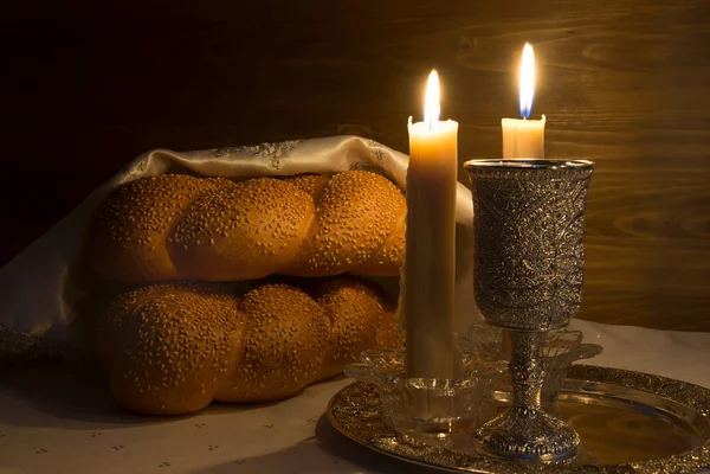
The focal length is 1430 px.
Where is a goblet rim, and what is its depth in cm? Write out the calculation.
Location: (528, 164)
Edges: (464, 164), (593, 164)
Size in pixels = 593 - 464 = 129 px
True size: about 6.0 cm
Distance from the camera = focal length * true size / size in pixels = 1430 * 6.0 / 129 = 66.5 cm
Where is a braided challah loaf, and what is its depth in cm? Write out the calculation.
Location: (250, 228)
Edges: (89, 232), (404, 223)
Size in pixels = sqrt((404 - 89)^2 + (232 - 223)^2) = 315 px
True size: about 17.7 cm
Distance from the camera = focal length * true size / size in pixels = 1430 * 17.7 / 315 = 80.4 cm
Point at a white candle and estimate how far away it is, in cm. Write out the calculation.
Location: (430, 242)
Edges: (427, 377), (434, 71)
Size in pixels = sqrt((434 - 427)^2 + (377 - 71)^2) = 306 px
True size: about 14.7 cm
Distance from the camera = focal length * true size / size in pixels = 1430 * 14.7 / 306 = 68.7 cm
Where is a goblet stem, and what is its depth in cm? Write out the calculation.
Location: (528, 410)
Edges: (523, 331), (531, 460)
Size in pixels = sqrt((531 - 523)^2 + (460 - 331)^2) = 129 px
True size: about 6.1 cm
Distance from the camera = focal length * true size / size in pixels = 1430 * 6.1 / 129 = 67.6 cm
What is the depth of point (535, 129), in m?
0.769
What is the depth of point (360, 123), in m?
0.963
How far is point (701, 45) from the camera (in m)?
0.922
